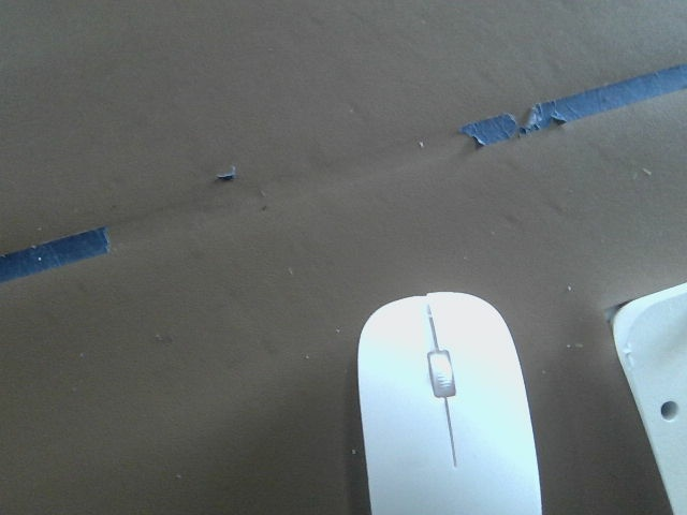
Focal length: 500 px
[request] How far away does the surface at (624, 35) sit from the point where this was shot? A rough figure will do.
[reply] 20 centimetres
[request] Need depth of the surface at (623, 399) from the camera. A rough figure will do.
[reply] 19 centimetres
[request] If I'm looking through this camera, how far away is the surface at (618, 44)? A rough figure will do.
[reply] 20 centimetres
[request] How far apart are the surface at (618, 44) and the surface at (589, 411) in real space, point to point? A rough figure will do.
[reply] 15 centimetres
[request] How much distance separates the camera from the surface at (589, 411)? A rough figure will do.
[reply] 19 centimetres
